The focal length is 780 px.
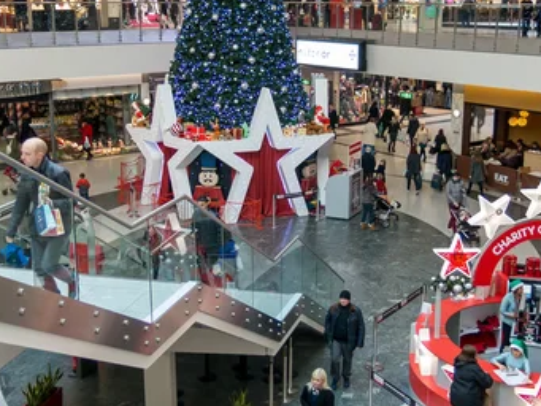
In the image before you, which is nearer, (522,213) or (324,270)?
(324,270)

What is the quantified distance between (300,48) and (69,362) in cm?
1541

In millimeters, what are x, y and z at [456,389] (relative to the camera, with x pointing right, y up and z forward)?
(2038, -2042, 8604)

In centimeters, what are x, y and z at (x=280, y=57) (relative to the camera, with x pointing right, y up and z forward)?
(22, 341, 1811)

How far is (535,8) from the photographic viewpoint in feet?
60.3

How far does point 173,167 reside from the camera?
1809 cm

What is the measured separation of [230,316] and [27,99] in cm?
1720

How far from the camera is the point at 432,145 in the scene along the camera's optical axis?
2560 cm

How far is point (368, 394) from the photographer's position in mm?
10142

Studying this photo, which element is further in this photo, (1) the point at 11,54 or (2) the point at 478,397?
(1) the point at 11,54

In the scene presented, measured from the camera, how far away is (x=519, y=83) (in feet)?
61.3

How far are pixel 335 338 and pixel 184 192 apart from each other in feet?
29.2

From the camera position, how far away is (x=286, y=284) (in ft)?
34.8

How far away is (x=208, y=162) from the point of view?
18290mm

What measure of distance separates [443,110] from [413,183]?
553 inches

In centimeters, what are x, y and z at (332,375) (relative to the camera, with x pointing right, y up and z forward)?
(82, -229, 1044)

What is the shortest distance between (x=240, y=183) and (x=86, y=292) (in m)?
11.4

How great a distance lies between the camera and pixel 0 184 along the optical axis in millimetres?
5698

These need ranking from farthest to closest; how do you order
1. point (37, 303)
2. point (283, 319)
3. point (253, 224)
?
point (253, 224) → point (283, 319) → point (37, 303)

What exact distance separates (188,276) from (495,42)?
45.2ft

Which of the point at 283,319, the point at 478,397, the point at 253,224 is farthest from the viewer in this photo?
the point at 253,224

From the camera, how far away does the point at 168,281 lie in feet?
25.9

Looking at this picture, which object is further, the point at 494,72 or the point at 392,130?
the point at 392,130
